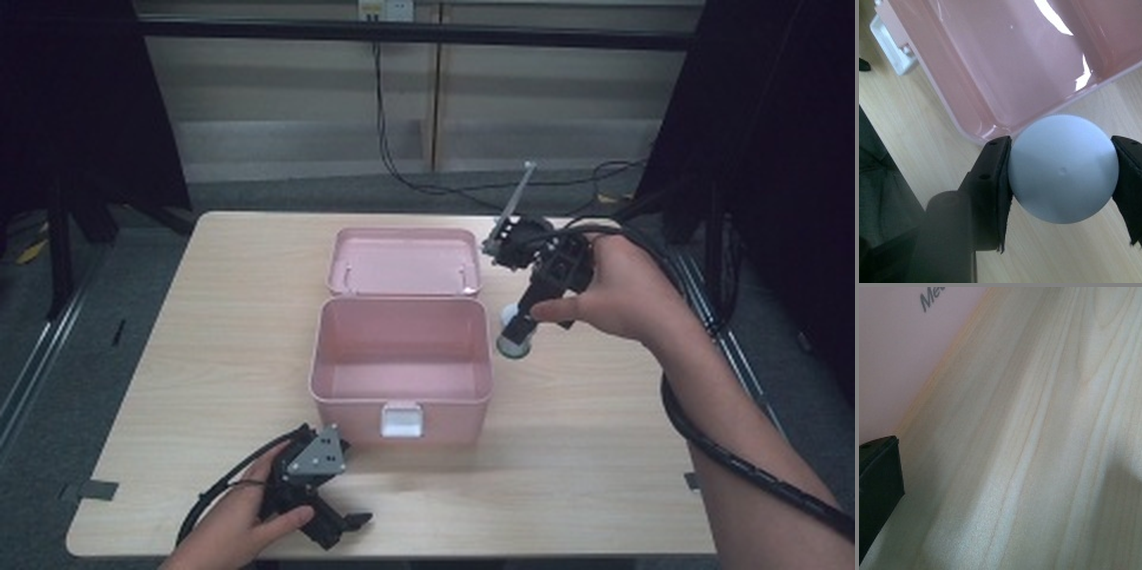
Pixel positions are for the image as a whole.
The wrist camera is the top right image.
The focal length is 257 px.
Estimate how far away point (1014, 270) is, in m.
0.330
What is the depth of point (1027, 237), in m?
0.325
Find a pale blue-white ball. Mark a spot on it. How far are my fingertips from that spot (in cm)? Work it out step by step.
Where the fingertips would meet: pixel (1057, 161), depth ≈ 11.2 cm
Pale blue-white ball: pixel (1063, 168), depth ≈ 9.1 cm
Forward = object depth - fingertip depth = 9.1 - 11.2 = -2.1 cm
Right of the fingertips ≈ 0.0 cm
Down from the fingertips ≈ 0.1 cm
Straight-line distance = √(forward² + right² + down²) = √((-2.1)² + 0.0² + 0.1²) = 2.1 cm
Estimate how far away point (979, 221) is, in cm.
7.7
